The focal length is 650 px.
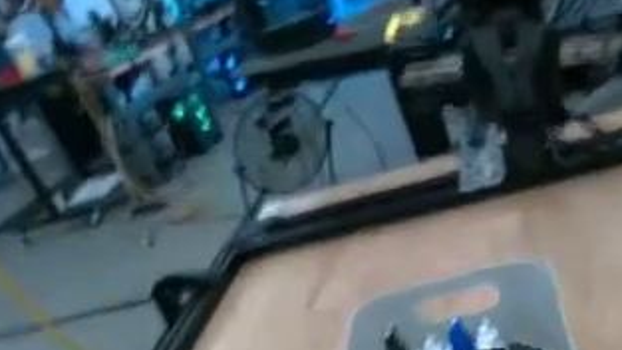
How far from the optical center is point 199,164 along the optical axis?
4873 millimetres

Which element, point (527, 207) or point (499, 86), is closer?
point (499, 86)

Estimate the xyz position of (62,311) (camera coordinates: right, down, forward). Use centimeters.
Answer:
(-114.7, 65.4, 325.9)

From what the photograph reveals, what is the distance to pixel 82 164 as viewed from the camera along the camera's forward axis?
15.850ft

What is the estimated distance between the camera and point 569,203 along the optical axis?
0.644 meters

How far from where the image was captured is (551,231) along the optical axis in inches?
23.84

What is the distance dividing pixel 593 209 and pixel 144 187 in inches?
166.11

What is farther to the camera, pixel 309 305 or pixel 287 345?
pixel 309 305

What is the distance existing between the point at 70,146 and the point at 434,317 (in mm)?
4569

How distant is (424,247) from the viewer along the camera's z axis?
2.218ft

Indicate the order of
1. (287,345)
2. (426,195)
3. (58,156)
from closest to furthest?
(287,345) < (426,195) < (58,156)

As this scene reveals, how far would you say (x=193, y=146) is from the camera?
4.977 meters

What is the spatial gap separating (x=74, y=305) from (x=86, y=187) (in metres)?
1.642

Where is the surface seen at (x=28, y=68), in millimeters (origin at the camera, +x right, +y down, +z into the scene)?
(-1549, -577, 4102)

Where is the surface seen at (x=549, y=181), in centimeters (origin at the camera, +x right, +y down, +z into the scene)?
(27.1, 0.6, 70.4)

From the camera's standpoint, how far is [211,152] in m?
5.052

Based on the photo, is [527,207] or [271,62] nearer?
[527,207]

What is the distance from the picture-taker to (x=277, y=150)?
352.8 cm

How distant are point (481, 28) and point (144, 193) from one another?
4.167m

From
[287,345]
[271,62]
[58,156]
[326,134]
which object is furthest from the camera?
[58,156]

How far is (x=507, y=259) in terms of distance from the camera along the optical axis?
0.589 m

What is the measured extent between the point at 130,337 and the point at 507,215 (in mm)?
2330

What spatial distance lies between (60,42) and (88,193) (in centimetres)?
100.7
